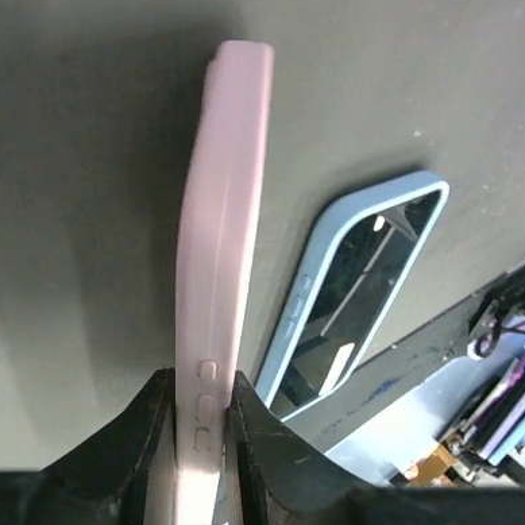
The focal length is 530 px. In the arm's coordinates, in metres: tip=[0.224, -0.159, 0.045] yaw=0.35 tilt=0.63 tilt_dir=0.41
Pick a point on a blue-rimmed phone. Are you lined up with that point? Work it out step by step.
Blue-rimmed phone: pixel (367, 239)
Where the gripper would land if lowered vertically: (130, 303)
Gap right in the picture ~ 0.106 m
Gap up in the picture ~ -0.018 m (measured parallel to the ground, though from here the point appears above the landing spot)
Picture right, in the arm's axes = (cos(yaw), sin(yaw)) = (cos(0.35), sin(0.35)) = (0.939, 0.343)
Picture up, in the arm's axes = (-sin(yaw), cos(yaw)) = (-0.343, 0.939)
Move = gap right * picture right + gap up * picture up = 0.106 * (0.939, 0.343) + (-0.018) * (-0.343, 0.939) = (0.106, 0.019) m
Target = tip + move = (0.224, -0.159) + (0.106, 0.019) = (0.330, -0.140) m
Distance to move = sqrt(0.106**2 + 0.019**2) = 0.108 m
Lined up (within 0.02 m)? 0.108 >= 0.02, so no
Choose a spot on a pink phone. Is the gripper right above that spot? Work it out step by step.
Pink phone: pixel (226, 169)
Where the gripper would land if lowered vertically: (130, 303)
Gap right in the picture ~ -0.003 m
Gap up in the picture ~ 0.078 m
Picture right, in the arm's axes = (cos(yaw), sin(yaw)) = (cos(0.35), sin(0.35)) = (0.939, 0.343)
Picture up, in the arm's axes = (-sin(yaw), cos(yaw)) = (-0.343, 0.939)
Move = gap right * picture right + gap up * picture up = -0.003 * (0.939, 0.343) + 0.078 * (-0.343, 0.939) = (-0.030, 0.072) m
Target = tip + move = (0.224, -0.159) + (-0.030, 0.072) = (0.194, -0.087) m
Distance to move = sqrt((-0.030)**2 + 0.072**2) = 0.078 m
Lined up (within 0.02 m)? 0.078 >= 0.02, so no
